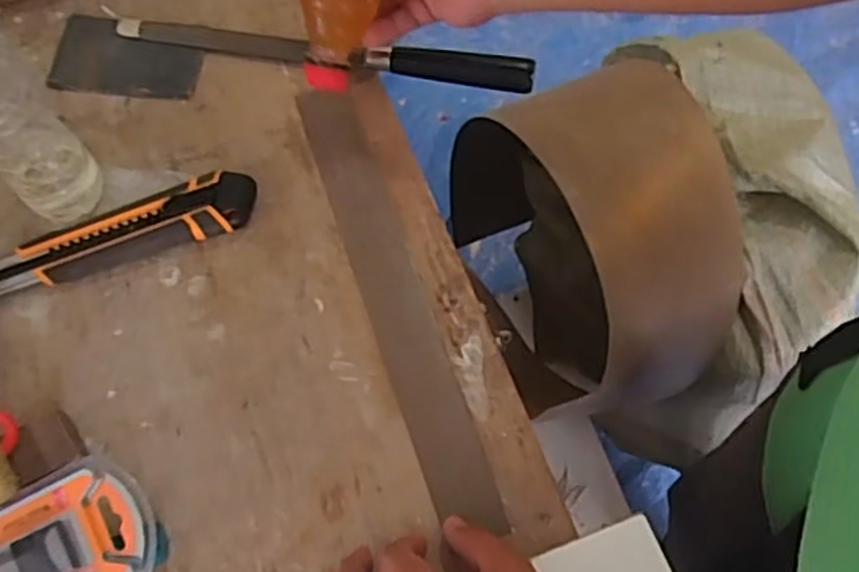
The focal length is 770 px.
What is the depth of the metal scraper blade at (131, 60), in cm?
60.4
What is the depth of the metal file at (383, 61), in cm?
59.6
